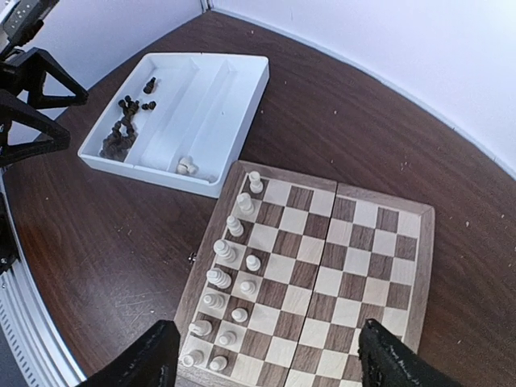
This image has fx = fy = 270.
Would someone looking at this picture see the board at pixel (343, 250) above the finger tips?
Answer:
yes
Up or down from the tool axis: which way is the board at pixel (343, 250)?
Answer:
down
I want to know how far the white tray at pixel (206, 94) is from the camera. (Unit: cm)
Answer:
approx. 46.2 cm
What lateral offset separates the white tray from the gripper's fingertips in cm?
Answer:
10.2 cm left
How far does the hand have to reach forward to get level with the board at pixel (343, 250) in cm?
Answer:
approx. 19.2 cm
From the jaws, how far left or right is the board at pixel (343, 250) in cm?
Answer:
9.3 cm right
